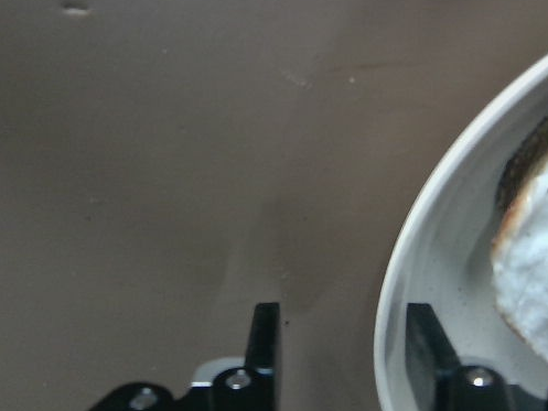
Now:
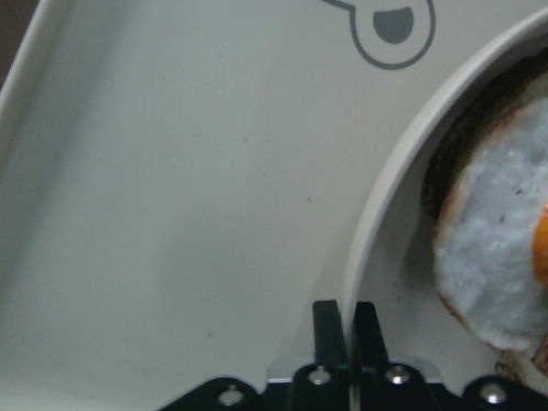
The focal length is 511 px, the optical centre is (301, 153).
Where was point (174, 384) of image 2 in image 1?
out of view
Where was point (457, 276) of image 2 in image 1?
moved
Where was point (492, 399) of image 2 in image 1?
on the gripper
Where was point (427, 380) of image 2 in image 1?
on the gripper
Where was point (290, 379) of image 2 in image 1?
on the gripper
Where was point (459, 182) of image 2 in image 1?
moved
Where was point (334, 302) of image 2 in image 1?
on the gripper
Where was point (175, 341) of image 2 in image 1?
out of view
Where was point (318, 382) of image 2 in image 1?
on the gripper
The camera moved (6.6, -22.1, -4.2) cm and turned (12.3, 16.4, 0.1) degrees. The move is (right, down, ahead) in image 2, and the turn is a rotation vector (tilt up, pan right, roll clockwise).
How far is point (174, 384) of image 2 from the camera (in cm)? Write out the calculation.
Same point in image 1: out of view, so can't triangulate
Depth by eye ≈ 17.6 cm
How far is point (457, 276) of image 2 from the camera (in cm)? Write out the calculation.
Same point in image 1: it moved, so can't triangulate
Depth by eye ≈ 15.3 cm
